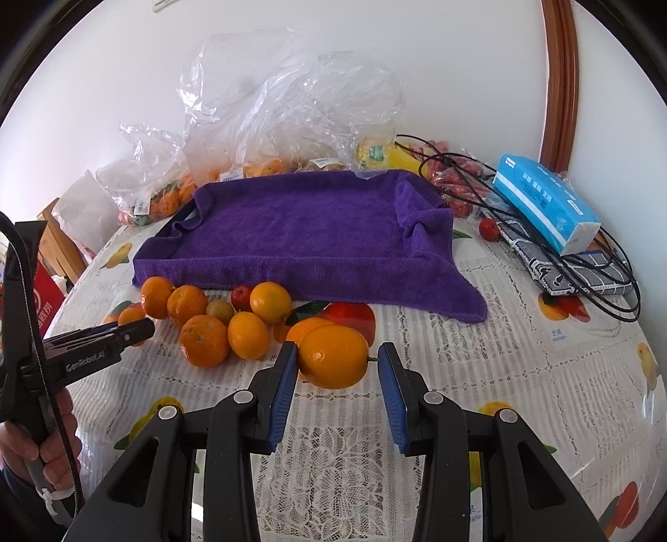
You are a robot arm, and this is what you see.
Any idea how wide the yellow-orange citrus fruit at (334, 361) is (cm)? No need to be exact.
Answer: 3 cm
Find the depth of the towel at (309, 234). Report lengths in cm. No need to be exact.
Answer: 29 cm
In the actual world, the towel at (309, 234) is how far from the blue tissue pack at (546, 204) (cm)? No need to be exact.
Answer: 30 cm
